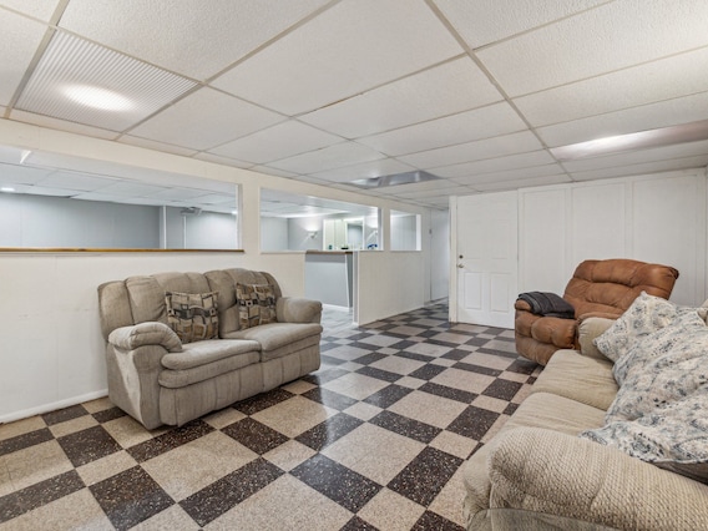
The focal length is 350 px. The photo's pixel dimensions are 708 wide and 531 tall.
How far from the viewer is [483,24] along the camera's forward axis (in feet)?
4.74

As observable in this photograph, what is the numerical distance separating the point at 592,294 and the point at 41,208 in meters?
7.84

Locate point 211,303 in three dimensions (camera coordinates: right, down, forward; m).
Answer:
(-1.21, 0.32, 2.96)

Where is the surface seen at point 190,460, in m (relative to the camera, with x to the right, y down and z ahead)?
(-0.91, 1.08, 1.94)

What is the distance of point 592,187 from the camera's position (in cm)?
453

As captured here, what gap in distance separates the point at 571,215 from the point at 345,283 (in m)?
3.89

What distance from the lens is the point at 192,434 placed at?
7.31 ft

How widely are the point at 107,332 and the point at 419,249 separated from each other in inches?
207

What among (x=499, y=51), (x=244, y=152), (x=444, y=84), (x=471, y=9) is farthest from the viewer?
(x=244, y=152)

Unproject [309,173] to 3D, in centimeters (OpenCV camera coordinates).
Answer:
(-52, -108, 409)

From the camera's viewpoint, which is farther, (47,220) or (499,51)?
(47,220)

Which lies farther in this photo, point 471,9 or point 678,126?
point 678,126

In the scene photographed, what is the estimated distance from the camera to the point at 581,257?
4.62 m

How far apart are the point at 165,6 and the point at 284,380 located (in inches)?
98.6

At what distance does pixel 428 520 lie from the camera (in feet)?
4.84

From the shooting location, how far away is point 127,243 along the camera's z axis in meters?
6.66

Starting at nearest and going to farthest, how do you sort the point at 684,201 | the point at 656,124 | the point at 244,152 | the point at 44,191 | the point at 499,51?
the point at 499,51
the point at 656,124
the point at 244,152
the point at 684,201
the point at 44,191

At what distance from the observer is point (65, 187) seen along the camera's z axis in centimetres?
475

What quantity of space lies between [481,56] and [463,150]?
1557 millimetres

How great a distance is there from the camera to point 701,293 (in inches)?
156

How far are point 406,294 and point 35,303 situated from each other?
5.10 meters

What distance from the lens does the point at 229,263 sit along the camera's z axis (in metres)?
3.72

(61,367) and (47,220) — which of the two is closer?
(61,367)
